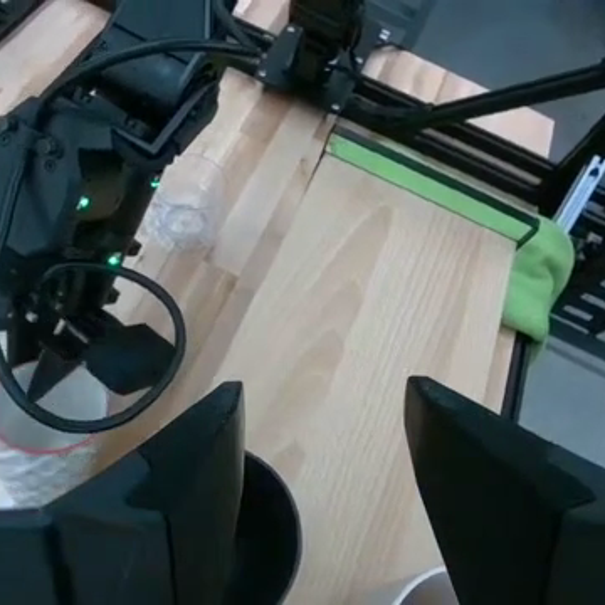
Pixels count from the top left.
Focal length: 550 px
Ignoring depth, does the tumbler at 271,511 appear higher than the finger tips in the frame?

No.

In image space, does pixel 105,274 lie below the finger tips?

No.

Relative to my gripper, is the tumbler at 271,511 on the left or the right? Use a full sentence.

Compared with the jaws, the tumbler at 271,511 is off to the left.

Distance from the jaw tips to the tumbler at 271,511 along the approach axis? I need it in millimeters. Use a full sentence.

Along where the gripper points, the separation between its tips and the tumbler at 271,511 is 103 mm.

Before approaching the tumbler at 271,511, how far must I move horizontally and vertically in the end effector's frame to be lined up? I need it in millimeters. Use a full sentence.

It's 11 mm left and 115 mm down in the gripper's frame.

